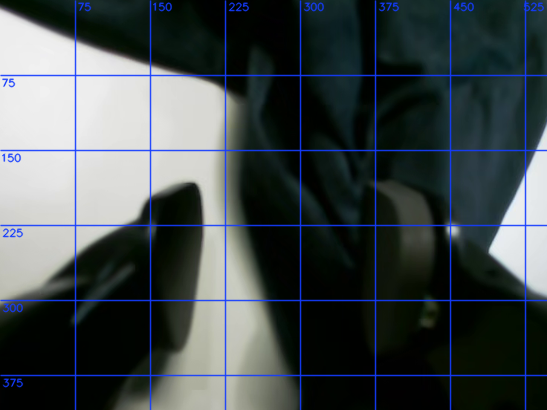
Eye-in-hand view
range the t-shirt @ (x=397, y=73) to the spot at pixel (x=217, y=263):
105 mm
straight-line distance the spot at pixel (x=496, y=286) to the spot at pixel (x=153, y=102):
105 mm
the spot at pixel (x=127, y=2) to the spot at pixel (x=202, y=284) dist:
86 mm
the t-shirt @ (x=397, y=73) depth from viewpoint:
165 mm
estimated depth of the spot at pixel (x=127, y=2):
123 mm
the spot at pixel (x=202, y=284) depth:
123 mm
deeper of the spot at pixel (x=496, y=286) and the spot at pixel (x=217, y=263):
The spot at pixel (x=217, y=263)
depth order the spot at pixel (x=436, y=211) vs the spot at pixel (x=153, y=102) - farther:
The spot at pixel (x=153, y=102)
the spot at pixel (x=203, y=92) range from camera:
135 mm
